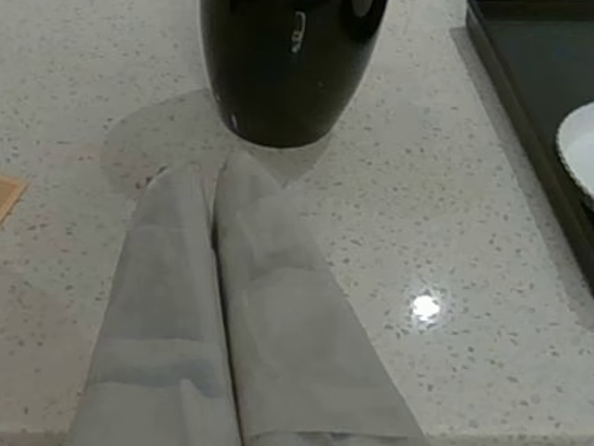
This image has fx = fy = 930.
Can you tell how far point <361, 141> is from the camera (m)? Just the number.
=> 0.492
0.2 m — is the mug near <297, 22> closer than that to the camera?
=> No
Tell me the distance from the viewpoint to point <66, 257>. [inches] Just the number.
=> 15.7
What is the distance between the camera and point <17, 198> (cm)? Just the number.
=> 42.4
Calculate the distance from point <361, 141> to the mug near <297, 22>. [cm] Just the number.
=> 9.5
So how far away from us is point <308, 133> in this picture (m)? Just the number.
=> 0.473
